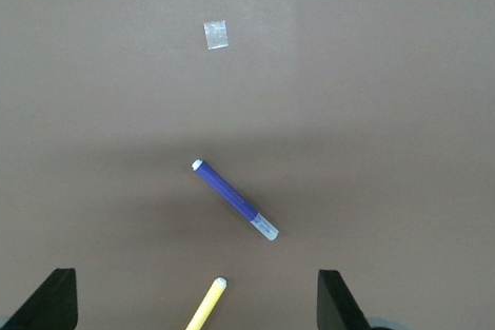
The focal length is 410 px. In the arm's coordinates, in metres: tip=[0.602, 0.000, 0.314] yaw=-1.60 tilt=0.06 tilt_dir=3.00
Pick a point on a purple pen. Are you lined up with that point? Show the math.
Purple pen: at (202, 168)
Where the gripper would land: (216, 136)
Offset right in the image ≈ -0.017 m
Offset up in the image ≈ -0.036 m
Image right, in the arm's axes = (cos(yaw), sin(yaw)) = (cos(-1.60), sin(-1.60)) = (-0.029, -1.000)
Image up, in the arm's axes = (-sin(yaw), cos(yaw)) = (1.000, -0.029)
Move = offset right · image right + offset up · image up = -0.017 · (-0.029, -1.000) + (-0.036) · (1.000, -0.029) = (-0.036, 0.018) m
Target = tip + move = (0.602, 0.000) + (-0.036, 0.018) = (0.566, 0.018) m
Distance to move = √((-0.036)² + 0.018²) = 0.040 m
Lined up (within 0.02 m)? 0.040 ≥ 0.02, so no
